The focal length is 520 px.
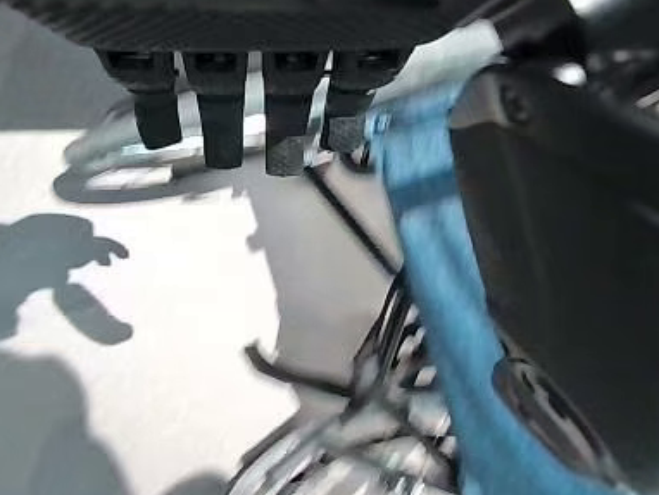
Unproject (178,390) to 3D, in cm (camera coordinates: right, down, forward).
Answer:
(-20.0, 18.9, 68.0)

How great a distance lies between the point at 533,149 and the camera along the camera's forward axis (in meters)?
0.069

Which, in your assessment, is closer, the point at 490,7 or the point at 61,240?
the point at 490,7

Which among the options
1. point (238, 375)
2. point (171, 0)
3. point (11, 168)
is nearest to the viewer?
point (171, 0)

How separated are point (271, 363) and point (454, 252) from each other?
1.285 feet

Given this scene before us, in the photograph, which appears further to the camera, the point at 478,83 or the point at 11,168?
the point at 11,168

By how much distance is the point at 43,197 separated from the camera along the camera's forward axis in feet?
1.828

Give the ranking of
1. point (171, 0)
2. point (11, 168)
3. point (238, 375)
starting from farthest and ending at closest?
point (238, 375), point (11, 168), point (171, 0)

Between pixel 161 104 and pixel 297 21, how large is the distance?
0.080m

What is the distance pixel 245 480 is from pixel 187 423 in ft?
0.451

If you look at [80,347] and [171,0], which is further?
[80,347]

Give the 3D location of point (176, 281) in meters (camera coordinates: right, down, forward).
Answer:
(-0.204, 0.046, 0.682)

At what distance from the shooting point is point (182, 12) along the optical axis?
0.068m

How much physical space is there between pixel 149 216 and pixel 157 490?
348 mm

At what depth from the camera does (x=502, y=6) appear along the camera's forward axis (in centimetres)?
6.4

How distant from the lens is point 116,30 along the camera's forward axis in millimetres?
73

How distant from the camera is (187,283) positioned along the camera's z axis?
2.277 feet

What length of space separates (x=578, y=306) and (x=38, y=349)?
0.602 metres

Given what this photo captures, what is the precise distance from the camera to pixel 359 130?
15.9cm

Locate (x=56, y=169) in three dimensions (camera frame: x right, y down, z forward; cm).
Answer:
(-31.4, -8.9, 56.8)

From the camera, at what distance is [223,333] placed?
0.735 m

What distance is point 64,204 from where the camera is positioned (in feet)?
1.885

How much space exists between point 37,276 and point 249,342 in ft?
1.047
